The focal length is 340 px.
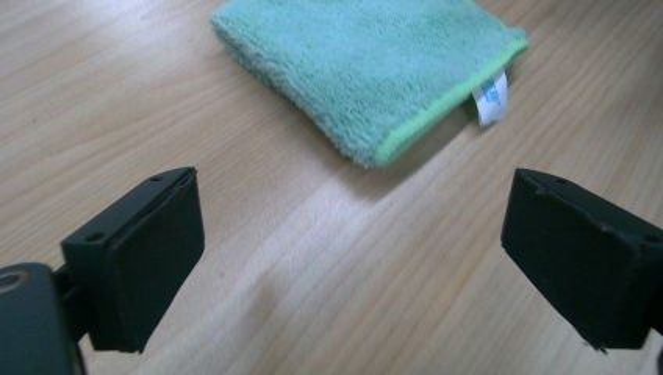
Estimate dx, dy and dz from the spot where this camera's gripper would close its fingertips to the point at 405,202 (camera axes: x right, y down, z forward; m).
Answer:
(0.030, 0.011, 0.050)

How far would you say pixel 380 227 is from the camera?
152 millimetres

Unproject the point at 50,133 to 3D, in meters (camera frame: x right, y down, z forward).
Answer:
(-0.143, -0.028, 0.171)

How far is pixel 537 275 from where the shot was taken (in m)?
0.085

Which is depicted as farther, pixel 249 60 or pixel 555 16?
pixel 555 16

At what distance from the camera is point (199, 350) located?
0.425 feet

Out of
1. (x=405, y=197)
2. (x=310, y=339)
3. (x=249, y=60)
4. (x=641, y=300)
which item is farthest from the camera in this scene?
(x=249, y=60)

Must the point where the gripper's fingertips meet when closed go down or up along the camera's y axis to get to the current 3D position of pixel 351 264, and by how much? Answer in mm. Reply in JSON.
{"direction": "down", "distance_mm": 37}

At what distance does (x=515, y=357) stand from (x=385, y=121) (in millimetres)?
108

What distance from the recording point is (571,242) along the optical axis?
0.242ft

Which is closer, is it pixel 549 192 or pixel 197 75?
pixel 549 192

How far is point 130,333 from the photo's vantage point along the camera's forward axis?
0.218ft

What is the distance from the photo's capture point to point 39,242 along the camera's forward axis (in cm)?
14.7

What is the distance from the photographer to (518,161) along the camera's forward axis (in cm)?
16.8

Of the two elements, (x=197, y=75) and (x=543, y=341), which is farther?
(x=197, y=75)

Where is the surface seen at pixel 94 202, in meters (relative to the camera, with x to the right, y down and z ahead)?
(-0.109, 0.007, 0.155)

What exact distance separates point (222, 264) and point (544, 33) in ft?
0.752

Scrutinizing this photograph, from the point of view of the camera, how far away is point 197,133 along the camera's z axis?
0.172m

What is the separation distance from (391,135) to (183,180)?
0.089 m

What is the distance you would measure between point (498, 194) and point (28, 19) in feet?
0.947

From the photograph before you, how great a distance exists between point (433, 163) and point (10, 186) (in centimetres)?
20.2

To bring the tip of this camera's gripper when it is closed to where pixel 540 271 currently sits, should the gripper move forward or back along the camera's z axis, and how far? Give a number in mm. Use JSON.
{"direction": "back", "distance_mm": 24}

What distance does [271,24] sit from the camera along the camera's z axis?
0.585 feet

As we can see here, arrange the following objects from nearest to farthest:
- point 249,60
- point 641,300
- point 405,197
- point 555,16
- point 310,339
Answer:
1. point 641,300
2. point 310,339
3. point 405,197
4. point 249,60
5. point 555,16

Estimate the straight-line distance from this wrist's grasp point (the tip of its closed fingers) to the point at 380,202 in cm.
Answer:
5.4

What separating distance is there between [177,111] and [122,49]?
0.061m

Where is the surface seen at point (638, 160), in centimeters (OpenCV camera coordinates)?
(15.5, -1.4, 17.0)
